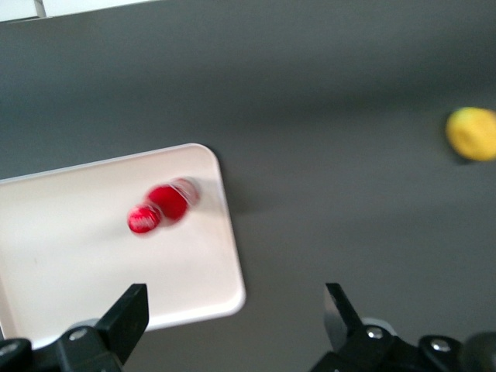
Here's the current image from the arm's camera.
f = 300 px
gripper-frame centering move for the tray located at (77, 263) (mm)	left by 255, down by 101
